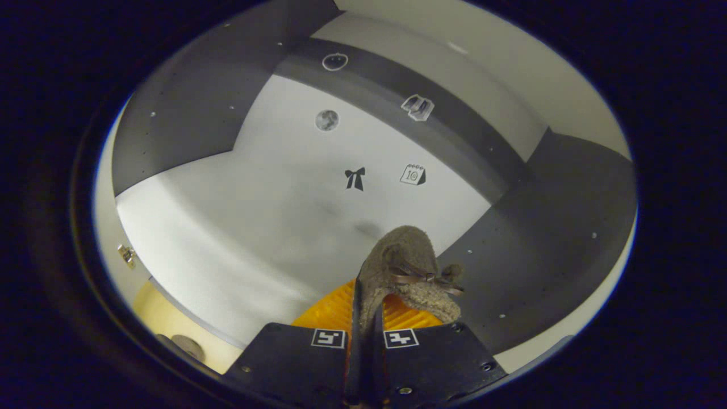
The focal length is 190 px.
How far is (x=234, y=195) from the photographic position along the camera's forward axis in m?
0.224

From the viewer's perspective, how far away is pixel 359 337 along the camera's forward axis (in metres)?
0.075

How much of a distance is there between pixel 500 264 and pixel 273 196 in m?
0.380

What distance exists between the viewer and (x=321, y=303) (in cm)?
9.8

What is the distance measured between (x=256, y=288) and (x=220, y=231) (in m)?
0.091

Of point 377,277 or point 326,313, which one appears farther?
point 377,277

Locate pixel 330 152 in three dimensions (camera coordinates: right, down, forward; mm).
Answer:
(-58, -107, 287)

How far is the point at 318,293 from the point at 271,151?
285 millimetres

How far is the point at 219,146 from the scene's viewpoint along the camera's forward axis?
9.41 inches

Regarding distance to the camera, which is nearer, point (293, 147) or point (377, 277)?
point (377, 277)

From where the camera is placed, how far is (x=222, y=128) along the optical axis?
0.700ft

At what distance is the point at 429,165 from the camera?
27.8cm

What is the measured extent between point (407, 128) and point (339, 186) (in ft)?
0.529

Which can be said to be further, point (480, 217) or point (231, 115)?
point (480, 217)

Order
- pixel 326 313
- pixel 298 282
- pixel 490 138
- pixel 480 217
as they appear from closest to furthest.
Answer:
pixel 326 313 < pixel 298 282 < pixel 490 138 < pixel 480 217

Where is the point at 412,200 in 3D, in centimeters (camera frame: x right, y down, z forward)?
(8.1, -1.6, 31.0)

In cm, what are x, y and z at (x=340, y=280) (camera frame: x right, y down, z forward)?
(-3.4, 10.8, 22.4)

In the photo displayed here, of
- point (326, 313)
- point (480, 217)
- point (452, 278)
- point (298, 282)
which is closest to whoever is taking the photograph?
point (326, 313)

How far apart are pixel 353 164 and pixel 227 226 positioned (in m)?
0.220

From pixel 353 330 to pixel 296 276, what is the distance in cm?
14.2

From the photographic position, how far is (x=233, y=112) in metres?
0.209

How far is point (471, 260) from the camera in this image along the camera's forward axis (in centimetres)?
26.0

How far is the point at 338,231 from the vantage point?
0.311 metres
